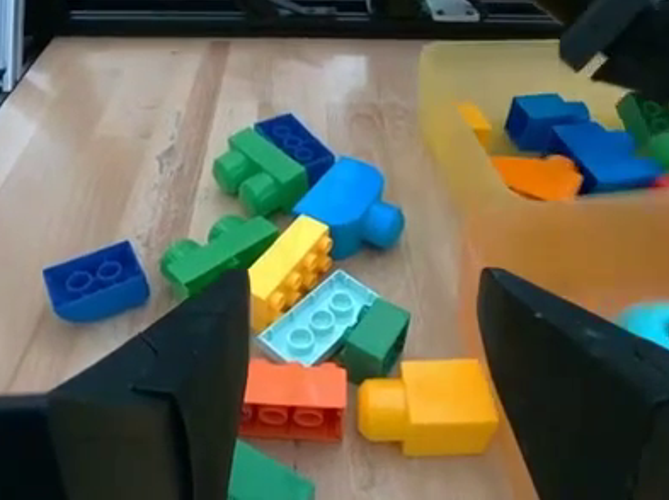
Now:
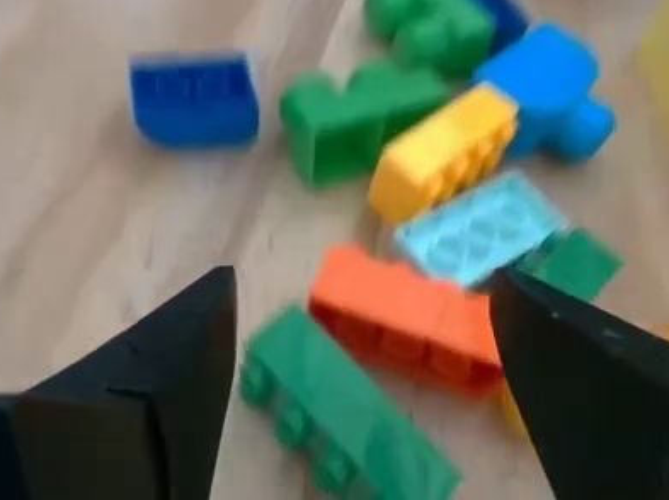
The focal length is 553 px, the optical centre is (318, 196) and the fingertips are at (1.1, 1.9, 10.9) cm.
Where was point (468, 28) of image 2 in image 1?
[289, 174]
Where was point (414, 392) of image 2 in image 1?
[294, 446]
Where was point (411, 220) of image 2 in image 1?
[270, 325]
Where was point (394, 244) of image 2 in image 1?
[257, 346]
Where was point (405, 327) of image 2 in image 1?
[272, 401]
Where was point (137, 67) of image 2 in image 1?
[48, 270]
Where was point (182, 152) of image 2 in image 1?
[96, 324]
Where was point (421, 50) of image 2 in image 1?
[257, 199]
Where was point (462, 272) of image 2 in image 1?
[314, 350]
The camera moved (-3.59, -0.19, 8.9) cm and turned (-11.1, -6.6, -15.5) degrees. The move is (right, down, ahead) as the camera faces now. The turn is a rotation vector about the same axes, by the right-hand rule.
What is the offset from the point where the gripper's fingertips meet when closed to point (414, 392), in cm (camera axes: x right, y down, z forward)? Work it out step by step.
Same point in image 1: (294, 446)
Lens distortion: small
Corrected for the turn = (294, 446) rotated by (11.1, 6.6, 15.5) degrees = (309, 320)
Parallax in x = 309 - 414 = -105 px
Pixels from centre = 309 - 318 = -9 px
Depth = (focal length * move right - pixels from centre * move ahead) / parallax = (553 * (-3.59) - (-9) * 8.9) / (-105) = (-1985.27 - (-80.1)) / (-105) = -1905.17 / (-105) = 18.1 cm
Right of the camera = (x - centre x) * depth / focal length = (414 - 318) * 18.1 / 553 = 3.1 cm
Down from the camera = (y - centre y) * depth / focal length = (392 - 196) * 18.1 / 553 = 6.4 cm
Offset = (right, down, depth) - fingertips = (3.1, 6.4, 18.1) - (1.1, 1.9, 10.9) = (2.0, 4.5, 7.2) cm
Is that point where the fingertips would close? no
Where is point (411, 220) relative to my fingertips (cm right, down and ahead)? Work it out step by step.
Same point in image 1: (270, 325)
Lens distortion: small
Corrected for the turn = (270, 325) rotated by (11.1, 6.6, 15.5) degrees = (316, 208)
Parallax in x = 316 - 411 = -95 px
Pixels from centre = 316 - 318 = -2 px
Depth = (focal length * move right - pixels from centre * move ahead) / parallax = (553 * (-3.59) - (-2) * 8.9) / (-95) = (-1985.27 - (-17.8)) / (-95) = -1967.47 / (-95) = 20.7 cm
Right of the camera = (x - centre x) * depth / focal length = (411 - 318) * 20.7 / 553 = 3.5 cm
Down from the camera = (y - centre y) * depth / focal length = (220 - 196) * 20.7 / 553 = 0.9 cm
Offset = (right, down, depth) - fingertips = (3.5, 0.9, 20.7) - (1.1, 1.9, 10.9) = (2.4, -1.0, 9.8) cm
Is that point where the fingertips would close? no
